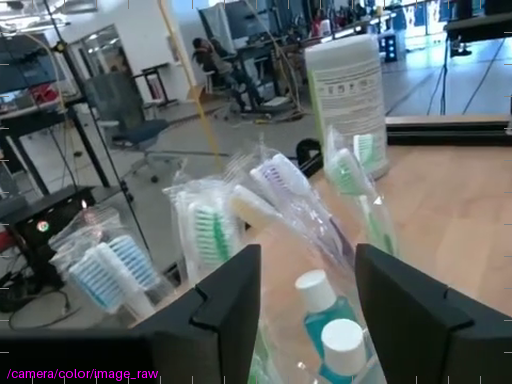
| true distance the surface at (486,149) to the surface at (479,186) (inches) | 5 |
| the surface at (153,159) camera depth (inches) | 154 |
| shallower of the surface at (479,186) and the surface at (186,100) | surface at (479,186) |
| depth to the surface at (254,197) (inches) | 8 |
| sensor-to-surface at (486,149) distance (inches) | 21 |
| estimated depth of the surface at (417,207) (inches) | 17 |
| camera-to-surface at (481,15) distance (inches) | 39 |
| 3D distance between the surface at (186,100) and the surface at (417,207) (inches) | 248 |
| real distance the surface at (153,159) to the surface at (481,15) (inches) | 135 |
